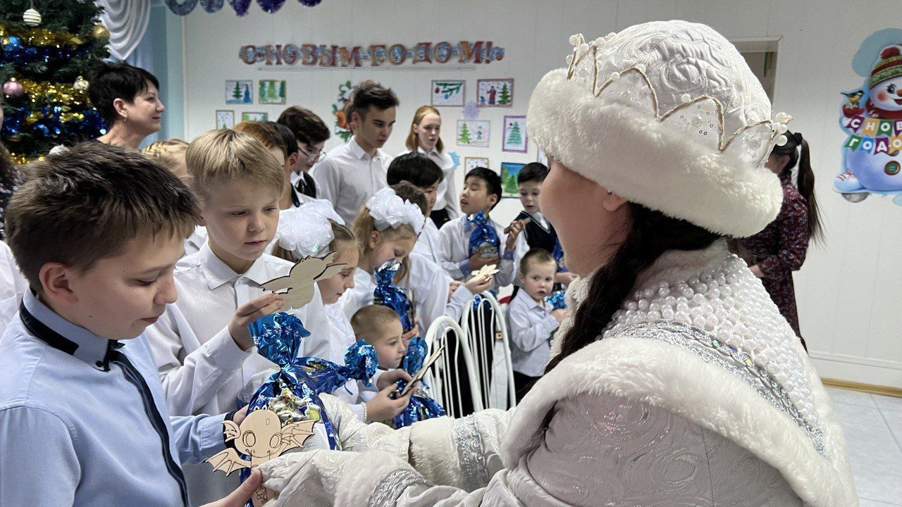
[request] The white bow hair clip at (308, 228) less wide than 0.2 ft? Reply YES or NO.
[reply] NO.
